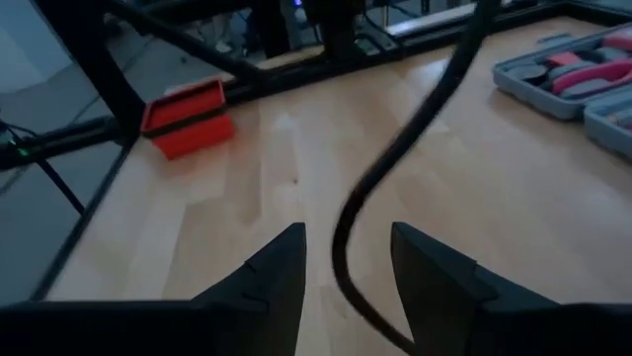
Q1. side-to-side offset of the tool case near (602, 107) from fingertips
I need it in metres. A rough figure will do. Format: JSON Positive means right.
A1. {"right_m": 0.25}

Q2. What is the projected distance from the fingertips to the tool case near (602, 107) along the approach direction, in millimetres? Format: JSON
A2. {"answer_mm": 195}

